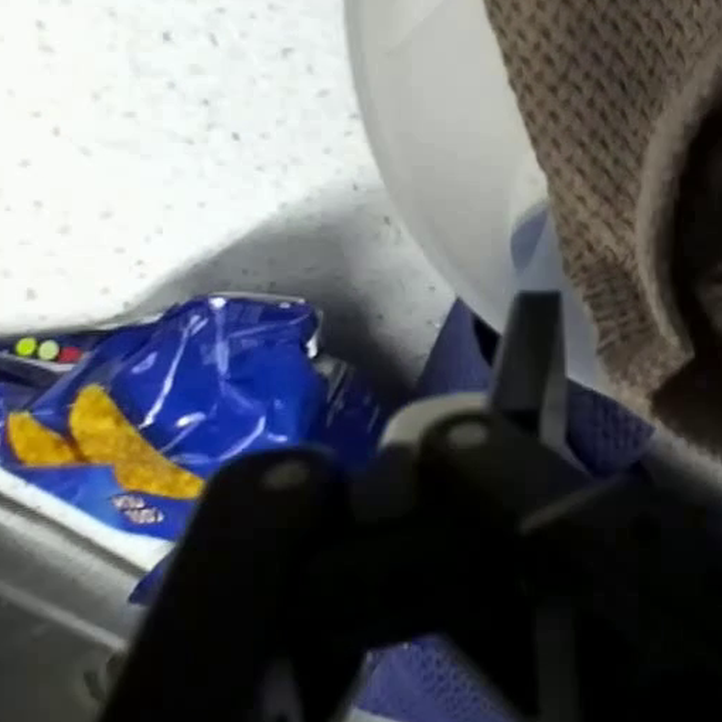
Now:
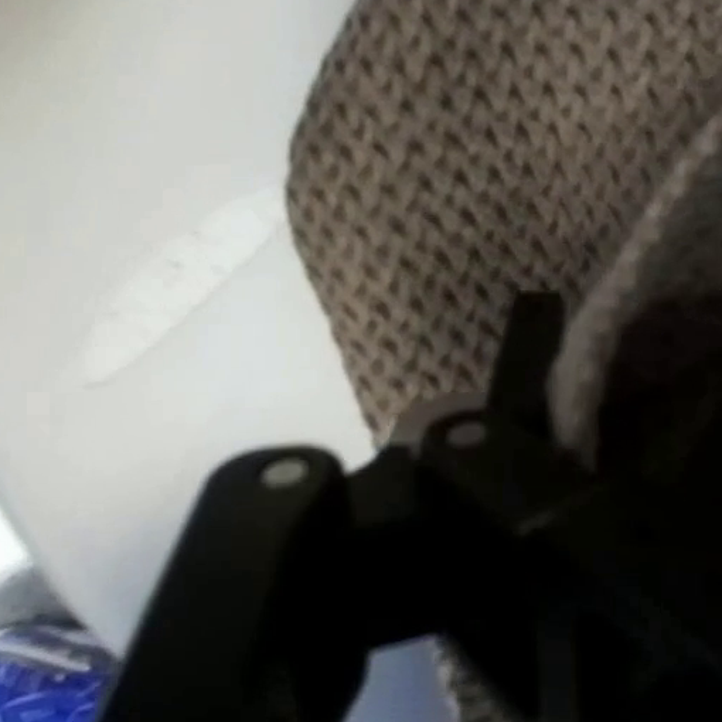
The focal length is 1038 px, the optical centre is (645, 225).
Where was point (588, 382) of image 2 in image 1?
[705, 76]
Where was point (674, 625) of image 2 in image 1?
on the gripper
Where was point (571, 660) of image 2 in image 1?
on the gripper
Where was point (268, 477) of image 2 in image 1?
on the gripper
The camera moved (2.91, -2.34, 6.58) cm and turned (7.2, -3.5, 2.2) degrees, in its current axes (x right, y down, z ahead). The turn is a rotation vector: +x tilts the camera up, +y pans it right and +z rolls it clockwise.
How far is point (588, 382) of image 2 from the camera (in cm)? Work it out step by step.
In image 1: (705, 76)
Lens distortion: small
With the camera's turn undone = (705, 76) rotated by (-7.2, 3.5, -2.2) degrees = (765, 204)
Disparity in y = 204 - 382 = -178 px
Pixels from centre = 204 - 225 = -21 px
Depth = (focal length · move down - pixels from centre · move ahead) / disparity = (1038 · (-2.34) - (-21) · 6.58) / (-178) = (-2428.92 - (-138.18)) / (-178) = -2290.74 / (-178) = 12.9 cm
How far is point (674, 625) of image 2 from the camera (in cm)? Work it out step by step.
In image 1: it moves with the camera, so can't triangulate
Depth by eye ≈ 8.2 cm
